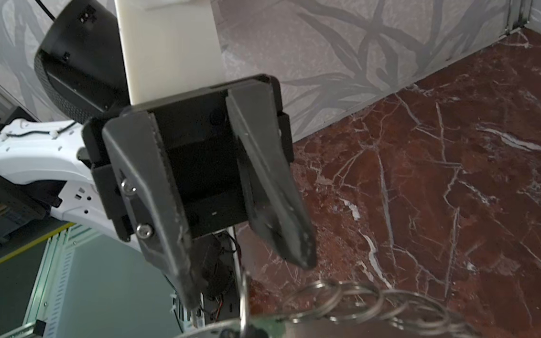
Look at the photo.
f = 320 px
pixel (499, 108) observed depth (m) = 0.621
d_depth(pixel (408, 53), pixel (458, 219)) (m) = 0.224
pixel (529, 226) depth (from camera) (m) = 0.498
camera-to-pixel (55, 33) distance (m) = 0.191
